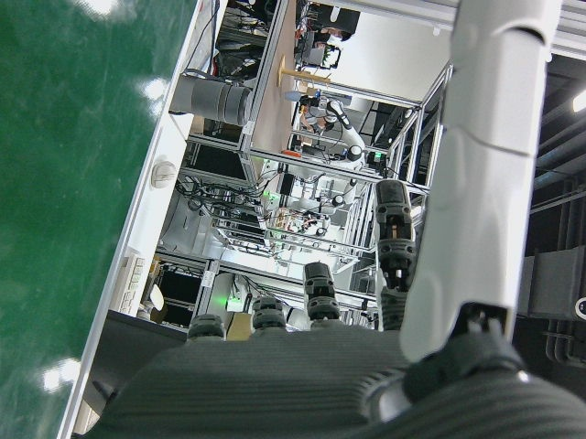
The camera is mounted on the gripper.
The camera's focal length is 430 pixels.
depth of the point at x=142, y=17 ... 21.2 centimeters
depth of the point at x=511, y=294 ... 6.7 centimeters
depth of the point at x=505, y=101 ... 7.0 centimeters
depth of the point at x=486, y=162 ... 7.0 centimeters
depth of the point at x=520, y=253 ... 7.0 centimeters
depth of the point at x=494, y=47 ... 7.1 centimeters
est. distance the point at x=142, y=17 to the point at x=520, y=253 ... 21.1 centimeters
